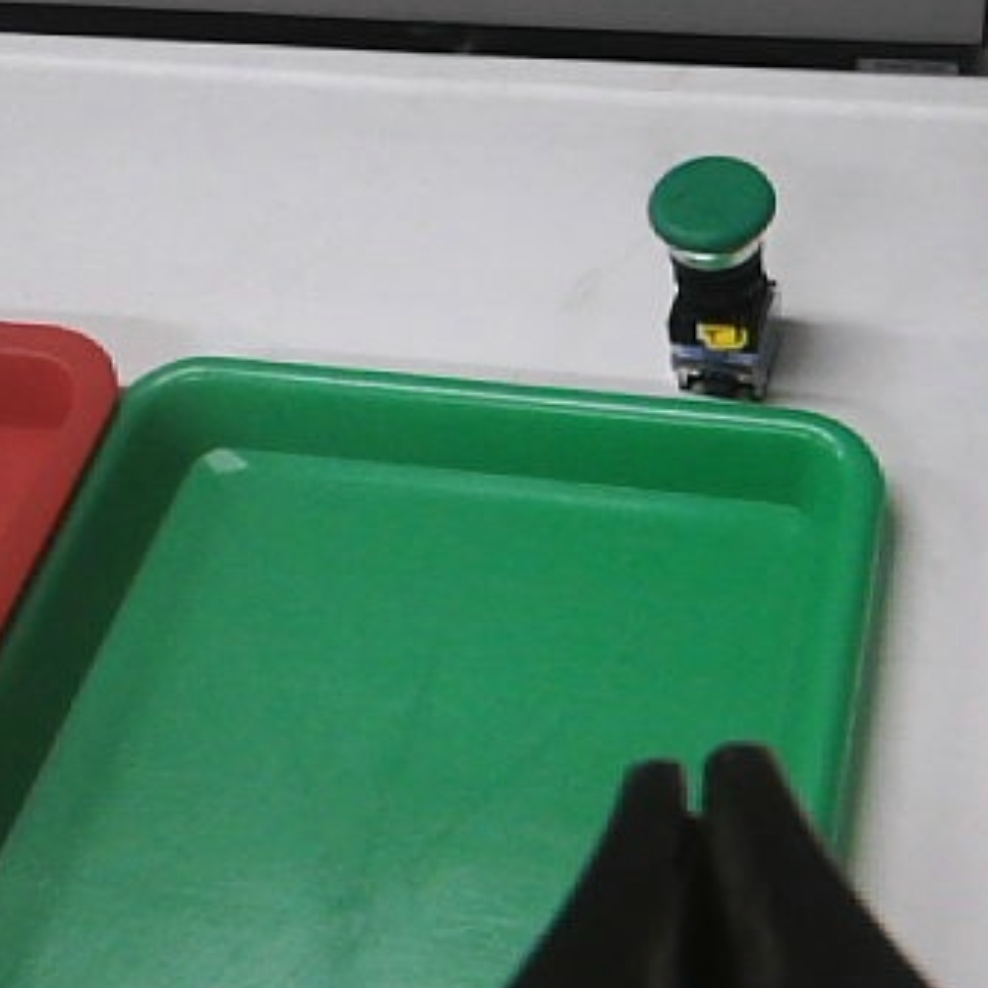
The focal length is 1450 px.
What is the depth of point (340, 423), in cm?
47.4
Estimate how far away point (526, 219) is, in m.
0.544
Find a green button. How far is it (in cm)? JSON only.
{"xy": [712, 207], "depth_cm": 42.7}
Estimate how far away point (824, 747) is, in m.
0.375
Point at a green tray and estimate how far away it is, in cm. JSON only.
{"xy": [346, 653], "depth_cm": 43.7}
